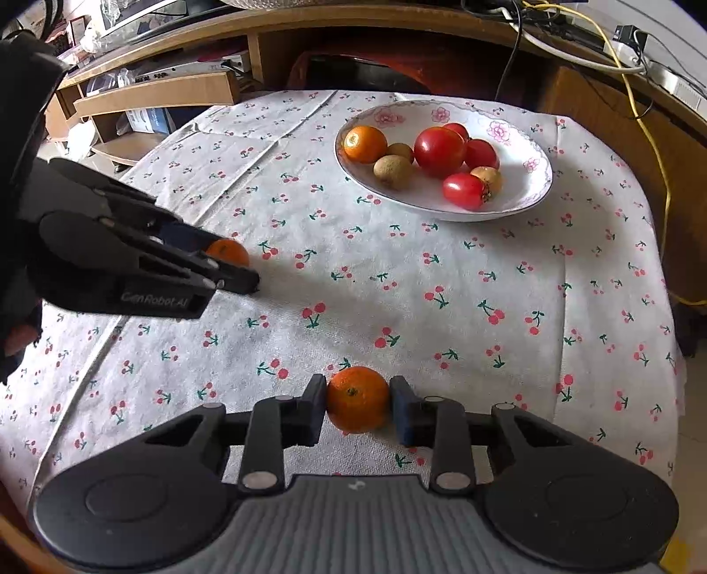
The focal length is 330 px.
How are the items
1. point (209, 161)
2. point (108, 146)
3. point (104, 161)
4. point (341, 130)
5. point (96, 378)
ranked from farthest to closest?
point (104, 161)
point (108, 146)
point (209, 161)
point (341, 130)
point (96, 378)

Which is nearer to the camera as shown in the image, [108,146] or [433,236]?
[433,236]

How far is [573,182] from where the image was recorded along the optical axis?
25.8 centimetres

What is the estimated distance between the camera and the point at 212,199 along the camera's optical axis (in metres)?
0.267

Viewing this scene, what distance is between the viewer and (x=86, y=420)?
16.1 centimetres

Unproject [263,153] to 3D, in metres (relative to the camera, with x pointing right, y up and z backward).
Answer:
(-0.094, 0.156, -0.301)

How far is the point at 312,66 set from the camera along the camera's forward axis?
1.299ft

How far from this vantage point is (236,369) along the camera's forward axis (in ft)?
0.596

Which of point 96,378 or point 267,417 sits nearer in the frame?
point 267,417

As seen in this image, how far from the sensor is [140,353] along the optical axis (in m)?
0.188

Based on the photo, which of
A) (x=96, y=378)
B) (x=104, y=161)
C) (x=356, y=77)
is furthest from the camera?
(x=104, y=161)

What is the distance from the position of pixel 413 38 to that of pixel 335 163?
1.017 feet

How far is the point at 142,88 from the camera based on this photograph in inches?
16.37

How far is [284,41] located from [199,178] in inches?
11.39

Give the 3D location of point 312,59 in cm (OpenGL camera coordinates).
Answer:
(-6.5, 36.7, -38.5)

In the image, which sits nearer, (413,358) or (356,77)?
(413,358)

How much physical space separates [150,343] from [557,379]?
0.261m

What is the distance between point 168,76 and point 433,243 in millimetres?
597

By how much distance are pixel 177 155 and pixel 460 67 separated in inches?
15.73

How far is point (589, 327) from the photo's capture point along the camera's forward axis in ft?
0.586

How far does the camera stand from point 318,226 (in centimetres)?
24.0

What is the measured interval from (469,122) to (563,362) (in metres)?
0.247

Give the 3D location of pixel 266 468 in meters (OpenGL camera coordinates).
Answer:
(-0.019, -0.034, -0.061)
